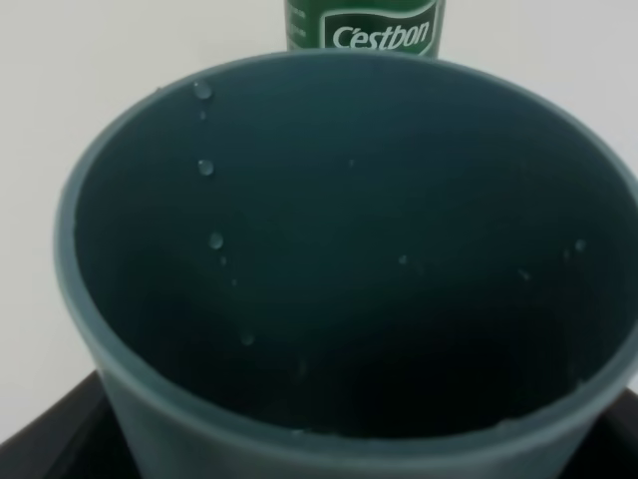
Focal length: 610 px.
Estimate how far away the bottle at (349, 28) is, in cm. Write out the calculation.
Physical span ≈ 5.8 cm
Endpoints: (287, 28), (441, 28)
Span in the image = 441 − 287 = 154 px
Depth = focal length × physical span ÷ span in the image = 610 × 5.8 ÷ 154 = 23.0 cm
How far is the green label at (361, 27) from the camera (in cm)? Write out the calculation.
Physical span ≈ 4.4 cm
Endpoints: (320, 27), (436, 27)
Span in the image = 436 − 320 = 116 px
Depth = focal length × physical span ÷ span in the image = 610 × 4.4 ÷ 116 = 23.1 cm
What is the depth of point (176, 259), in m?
0.112
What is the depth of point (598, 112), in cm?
27.3
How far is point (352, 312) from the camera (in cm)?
14.3
